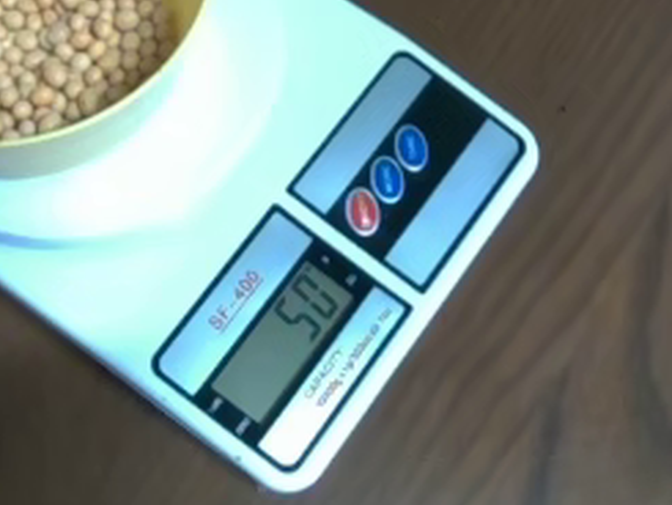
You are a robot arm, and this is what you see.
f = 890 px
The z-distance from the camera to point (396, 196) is 303mm.
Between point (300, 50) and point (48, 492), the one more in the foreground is point (48, 492).
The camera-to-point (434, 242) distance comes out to 301mm.
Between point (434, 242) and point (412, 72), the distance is 61mm.
